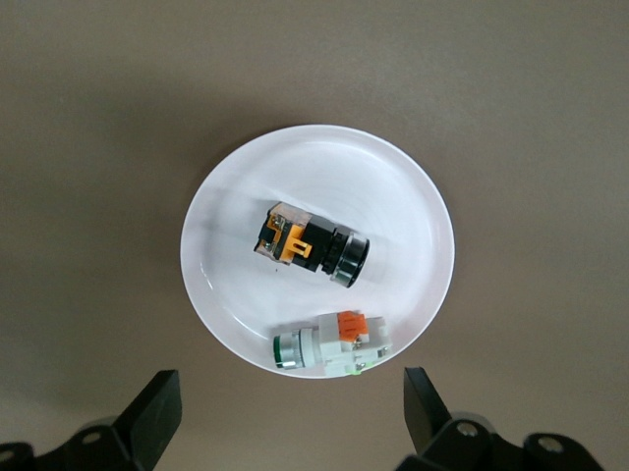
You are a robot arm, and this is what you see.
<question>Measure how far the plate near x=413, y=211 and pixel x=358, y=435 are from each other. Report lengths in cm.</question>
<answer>around 20.6 cm</answer>
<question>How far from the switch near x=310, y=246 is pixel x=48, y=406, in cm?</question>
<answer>around 27.3 cm</answer>
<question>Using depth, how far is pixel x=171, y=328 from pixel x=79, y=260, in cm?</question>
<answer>around 8.3 cm</answer>
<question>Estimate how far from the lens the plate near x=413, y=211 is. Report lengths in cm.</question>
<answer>around 26.1 cm</answer>
